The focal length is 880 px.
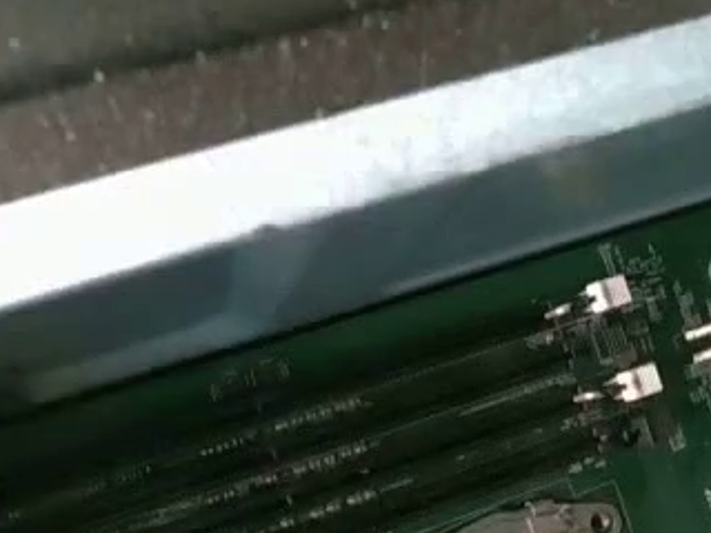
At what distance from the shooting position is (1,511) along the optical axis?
17.5 cm

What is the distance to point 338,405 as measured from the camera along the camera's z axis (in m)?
0.192

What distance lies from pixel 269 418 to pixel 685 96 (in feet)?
0.486

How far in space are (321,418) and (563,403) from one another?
56mm

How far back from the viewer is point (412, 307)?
201 mm

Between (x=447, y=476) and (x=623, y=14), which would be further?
(x=447, y=476)

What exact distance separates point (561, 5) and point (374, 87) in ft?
0.041

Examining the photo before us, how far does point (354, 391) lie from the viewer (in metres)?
0.193

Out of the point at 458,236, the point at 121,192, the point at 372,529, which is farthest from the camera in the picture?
the point at 372,529

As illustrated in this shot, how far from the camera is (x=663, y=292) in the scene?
0.213 m

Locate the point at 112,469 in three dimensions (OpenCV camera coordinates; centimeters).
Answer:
(-5.1, 4.3, 18.3)

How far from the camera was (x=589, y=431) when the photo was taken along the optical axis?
0.652 feet

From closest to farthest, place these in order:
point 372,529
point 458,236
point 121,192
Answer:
1. point 121,192
2. point 458,236
3. point 372,529

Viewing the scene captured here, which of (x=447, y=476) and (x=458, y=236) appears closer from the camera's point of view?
(x=458, y=236)

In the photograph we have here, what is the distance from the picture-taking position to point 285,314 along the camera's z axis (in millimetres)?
185

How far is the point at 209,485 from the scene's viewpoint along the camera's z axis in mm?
185

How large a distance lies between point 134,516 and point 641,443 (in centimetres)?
11.0

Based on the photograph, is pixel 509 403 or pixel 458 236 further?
pixel 509 403

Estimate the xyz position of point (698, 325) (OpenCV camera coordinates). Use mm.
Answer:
(84, 14, 213)

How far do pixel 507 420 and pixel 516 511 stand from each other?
2.1 centimetres

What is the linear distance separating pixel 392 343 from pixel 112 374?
62mm

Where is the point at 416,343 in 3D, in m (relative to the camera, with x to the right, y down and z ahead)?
(0.014, 0.018, 0.199)

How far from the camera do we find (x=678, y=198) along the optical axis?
211mm
